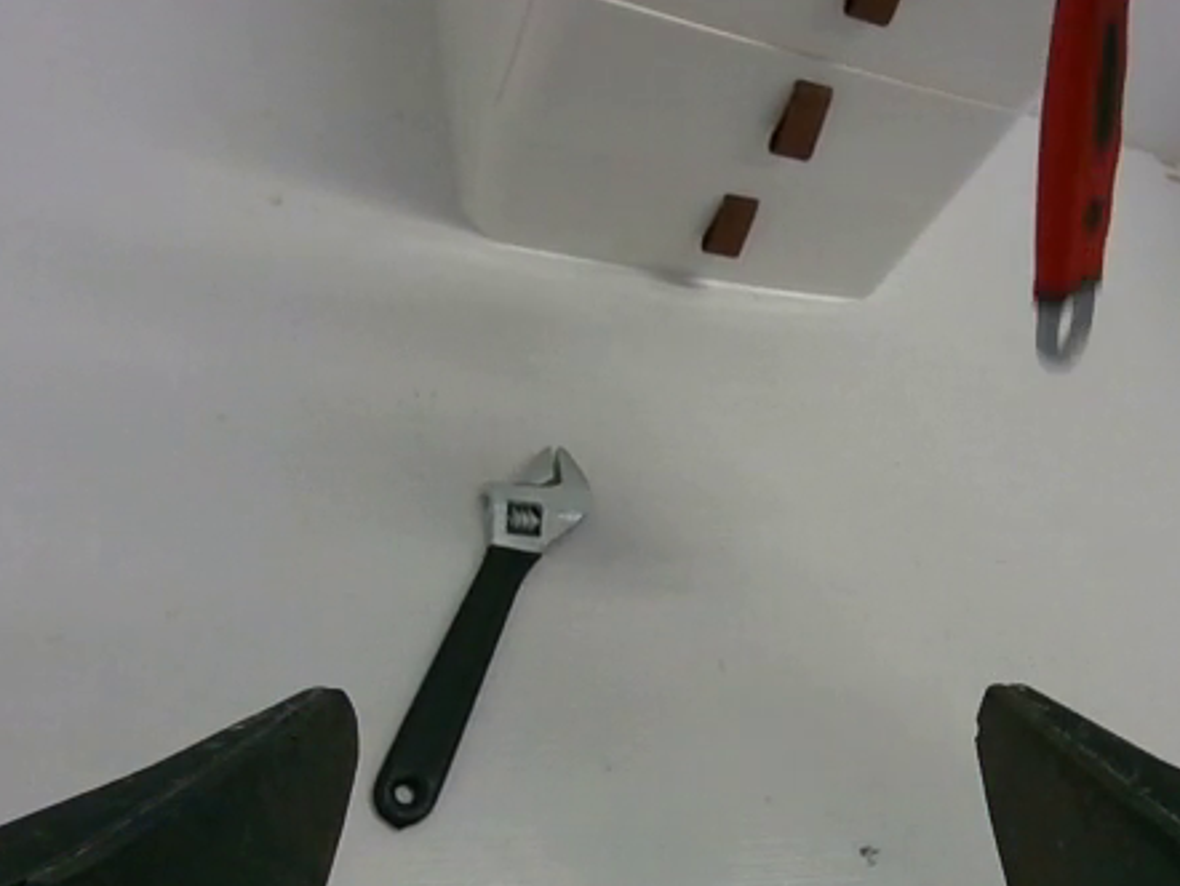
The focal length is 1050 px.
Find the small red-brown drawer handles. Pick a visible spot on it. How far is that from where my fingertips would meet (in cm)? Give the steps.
Where the fingertips would meet: at (662, 708), depth: about 14.9 cm
Small red-brown drawer handles: at (799, 121), depth: about 49.4 cm
Forward = object depth - fingertip depth = 49.4 - 14.9 = 34.5 cm
Right of the fingertips: about 5.1 cm
Down from the fingertips: about -24.1 cm
Total distance = sqrt(forward^2 + right^2 + down^2) = sqrt(34.5^2 + 5.1^2 + (-24.1)^2) = 42.4 cm
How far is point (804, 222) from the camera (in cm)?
56.6
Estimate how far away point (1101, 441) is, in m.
0.672
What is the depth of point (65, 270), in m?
0.434
